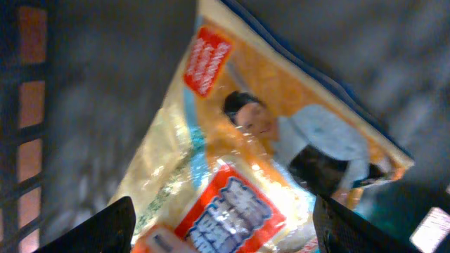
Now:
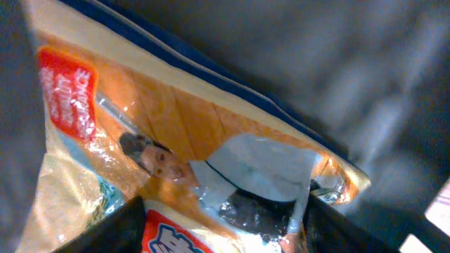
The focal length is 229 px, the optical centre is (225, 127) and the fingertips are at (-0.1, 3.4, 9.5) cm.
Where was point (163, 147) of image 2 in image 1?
[261, 104]
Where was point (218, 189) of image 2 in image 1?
[294, 140]
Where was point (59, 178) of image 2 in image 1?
[166, 130]
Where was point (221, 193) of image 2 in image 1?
[297, 143]
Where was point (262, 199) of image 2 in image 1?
[326, 155]
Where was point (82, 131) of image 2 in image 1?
[202, 87]
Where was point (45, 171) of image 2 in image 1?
[156, 122]
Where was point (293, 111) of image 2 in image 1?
[355, 96]
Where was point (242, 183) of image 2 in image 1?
[313, 139]
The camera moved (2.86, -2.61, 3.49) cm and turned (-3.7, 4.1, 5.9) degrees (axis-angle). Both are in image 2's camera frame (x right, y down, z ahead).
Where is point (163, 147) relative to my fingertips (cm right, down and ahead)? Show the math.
Match in image 1: (261, 104)
Lens distortion: small
With the camera's turn undone = (261, 104) rotated by (3.7, -4.1, -5.9) degrees = (241, 86)
Disparity in x = 241 − 163 = 78 px
Pixels from centre = 241 − 225 = 16 px
Depth = (focal length × move right − pixels from centre × move ahead) ÷ disparity = (229 × 2.86 − 16 × 3.49) ÷ 78 = (654.94 − 55.84) ÷ 78 = 599.1 ÷ 78 = 7.7 cm
Right of the camera = (x − centre x) × depth ÷ focal length = (163 − 225) × 7.7 ÷ 229 = -2.1 cm
Down from the camera = (y − centre y) × depth ÷ focal length = (147 − 127) × 7.7 ÷ 229 = 0.7 cm
Offset = (right, down, depth) − fingertips = (-2.1, 0.7, 7.7) − (-0.1, 3.4, 9.5) = (-2.0, -2.7, -1.8) cm
Is that point where the fingertips would close? no
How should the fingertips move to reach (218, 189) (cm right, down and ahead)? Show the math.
Match in image 1: (294, 140)
Lens distortion: small
With the camera's turn undone = (294, 140) rotated by (3.7, -4.1, -5.9) degrees = (277, 119)
Disparity in y = 119 − 189 = -70 px
Pixels from centre = 119 − 127 = -8 px
Depth = (focal length × move down − pixels from centre × move ahead) ÷ disparity = (229 × (-2.61) − (-8) × 3.49) ÷ (-70) = (-597.69 − (-27.92)) ÷ (-70) = -569.77 ÷ (-70) = 8.1 cm
Right of the camera = (x − centre x) × depth ÷ focal length = (218 − 225) × 8.1 ÷ 229 = -0.2 cm
Down from the camera = (y − centre y) × depth ÷ focal length = (189 − 127) × 8.1 ÷ 229 = 2.2 cm
Offset = (right, down, depth) − fingertips = (-0.2, 2.2, 8.1) − (-0.1, 3.4, 9.5) = (-0.1, -1.2, -1.4) cm
Is that point where the fingertips would close? maybe
